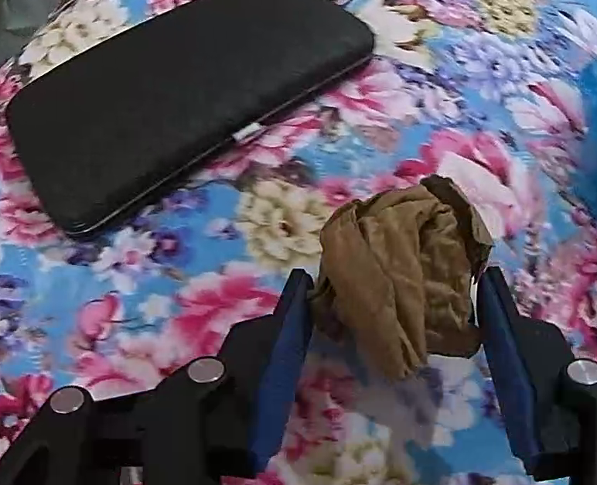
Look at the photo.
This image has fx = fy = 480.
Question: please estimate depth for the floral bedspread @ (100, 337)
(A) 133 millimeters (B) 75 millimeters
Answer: A

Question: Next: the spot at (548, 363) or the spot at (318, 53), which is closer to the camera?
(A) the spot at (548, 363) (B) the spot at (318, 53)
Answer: A

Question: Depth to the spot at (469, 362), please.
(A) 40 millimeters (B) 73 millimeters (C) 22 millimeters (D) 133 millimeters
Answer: D

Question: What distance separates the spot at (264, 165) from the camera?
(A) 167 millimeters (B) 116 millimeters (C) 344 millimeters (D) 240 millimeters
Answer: A

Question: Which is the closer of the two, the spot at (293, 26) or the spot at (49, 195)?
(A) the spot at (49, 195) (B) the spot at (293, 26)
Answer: A

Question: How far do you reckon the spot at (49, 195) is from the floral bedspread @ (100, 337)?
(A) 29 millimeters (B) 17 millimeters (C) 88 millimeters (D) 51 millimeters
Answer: D

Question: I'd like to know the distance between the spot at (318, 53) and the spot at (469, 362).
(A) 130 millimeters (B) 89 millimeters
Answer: A

